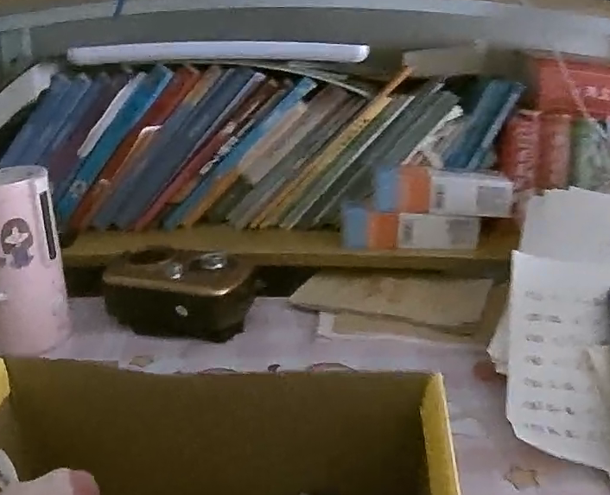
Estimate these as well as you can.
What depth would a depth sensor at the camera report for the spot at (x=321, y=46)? 64.8 centimeters
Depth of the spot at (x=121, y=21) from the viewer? 75.6 centimeters
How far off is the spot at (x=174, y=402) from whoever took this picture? 31.7 centimeters
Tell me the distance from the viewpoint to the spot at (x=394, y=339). 57.2 centimeters
